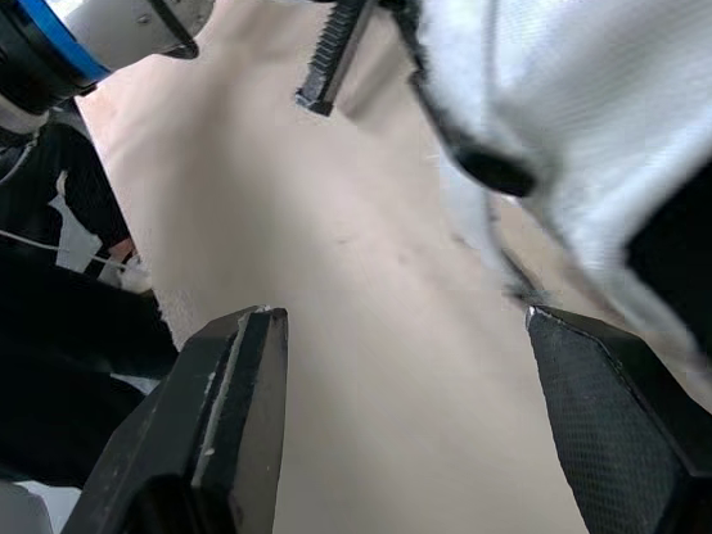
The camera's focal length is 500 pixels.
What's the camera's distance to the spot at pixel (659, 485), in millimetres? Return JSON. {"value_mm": 60}
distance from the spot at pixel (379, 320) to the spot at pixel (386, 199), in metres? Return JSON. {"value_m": 0.042}
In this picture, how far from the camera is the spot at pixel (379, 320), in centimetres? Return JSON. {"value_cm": 15.6}
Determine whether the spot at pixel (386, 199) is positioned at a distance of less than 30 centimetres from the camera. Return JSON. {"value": true}
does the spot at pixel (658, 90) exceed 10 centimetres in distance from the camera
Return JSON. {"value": false}
